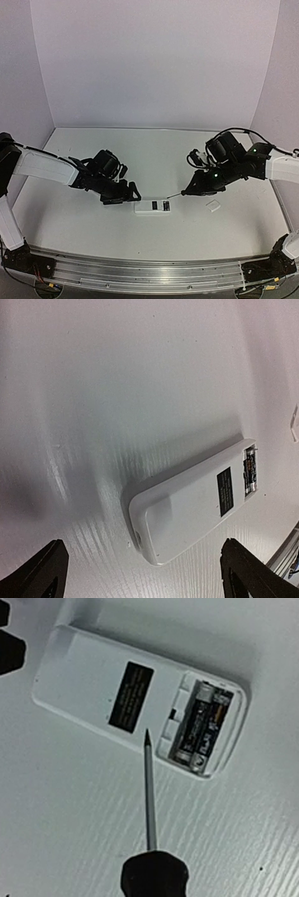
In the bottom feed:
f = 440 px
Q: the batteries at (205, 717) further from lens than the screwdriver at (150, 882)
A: Yep.
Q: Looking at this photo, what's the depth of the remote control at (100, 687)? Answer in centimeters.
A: Depth: 24.7 centimeters.
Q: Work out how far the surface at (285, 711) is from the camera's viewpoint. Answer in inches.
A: 8.6 inches, roughly.
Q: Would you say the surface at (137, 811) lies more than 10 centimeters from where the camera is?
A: Yep.
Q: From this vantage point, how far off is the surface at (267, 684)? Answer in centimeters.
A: I'd estimate 22.3 centimeters.
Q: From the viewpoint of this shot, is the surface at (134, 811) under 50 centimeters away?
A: Yep.
